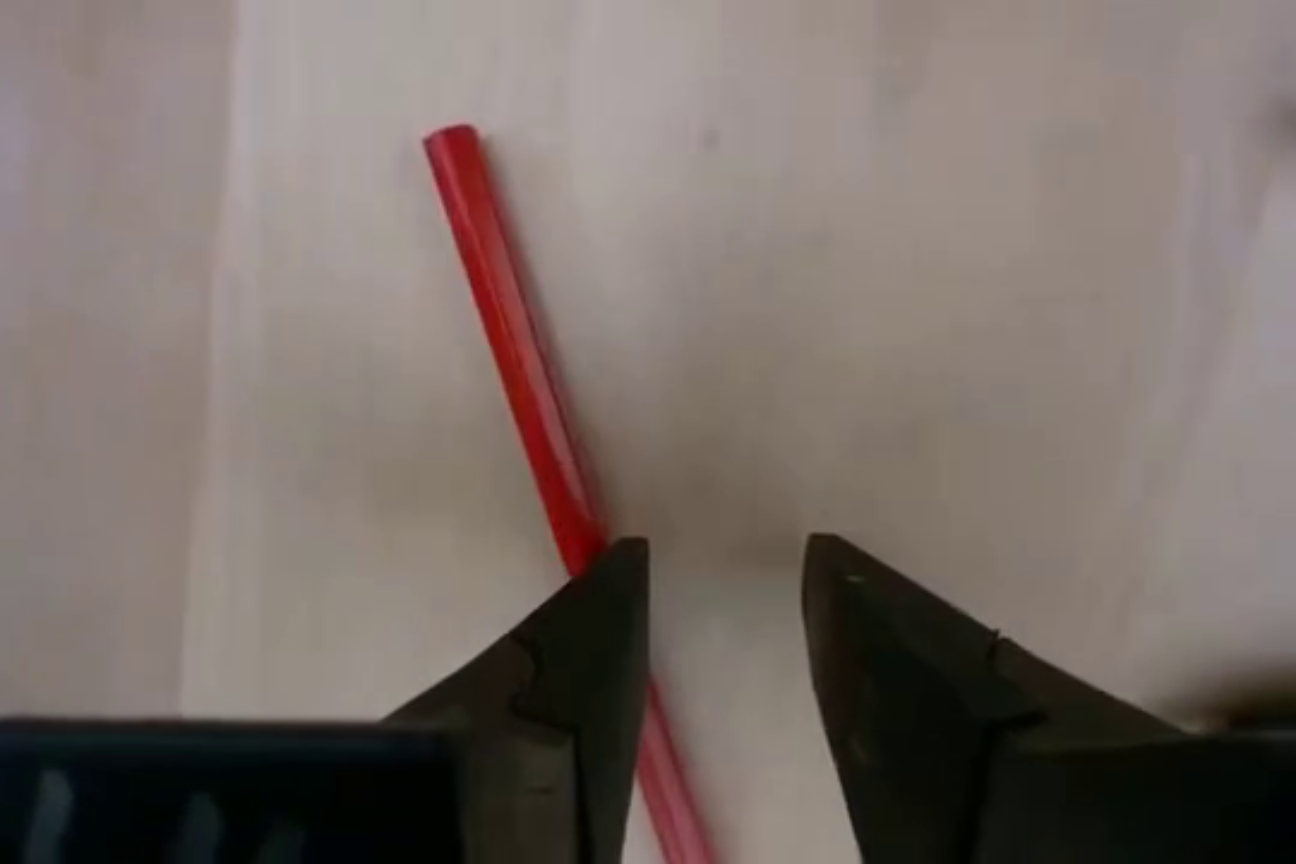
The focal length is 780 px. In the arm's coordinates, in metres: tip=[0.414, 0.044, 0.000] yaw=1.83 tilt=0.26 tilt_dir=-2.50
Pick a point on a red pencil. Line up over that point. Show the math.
Red pencil: at (512, 325)
Where the gripper would land: (722, 568)
Error right in the picture ≈ -0.029 m
Error up in the picture ≈ 0.035 m
Picture right, in the arm's axes = (cos(yaw), sin(yaw)) = (cos(1.83), sin(1.83)) = (-0.256, 0.967)
Picture up, in the arm's axes = (-sin(yaw), cos(yaw)) = (-0.967, -0.256)
Move = error right * picture right + error up * picture up = -0.029 * (-0.256, 0.967) + 0.035 * (-0.967, -0.256) = (-0.026, -0.037) m
New position = tip + move = (0.414, 0.044) + (-0.026, -0.037) = (0.388, 0.007) m
Distance to move = sqrt((-0.026)^2 + (-0.037)^2) = 0.045 m
Lined up to begin with (within 0.02 m)? 0.045 >= 0.02, so no
